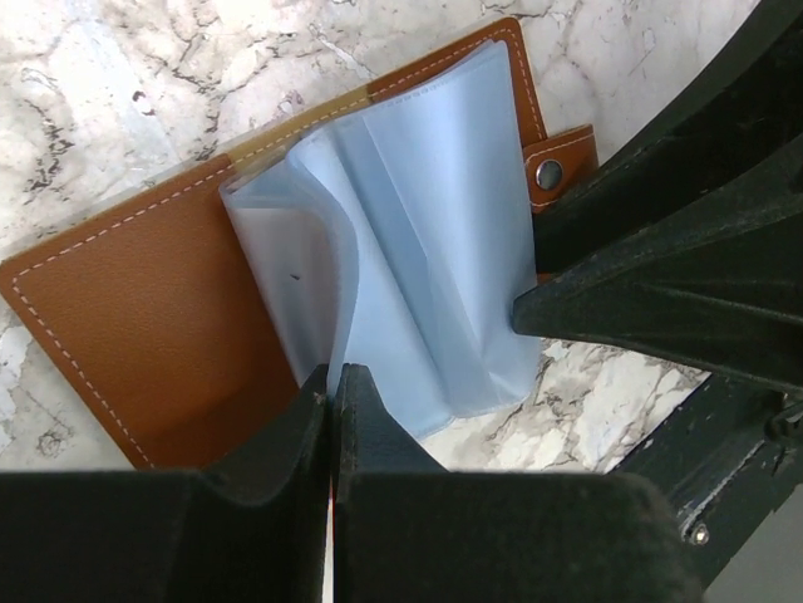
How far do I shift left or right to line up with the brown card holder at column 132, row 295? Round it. left 5 centimeters
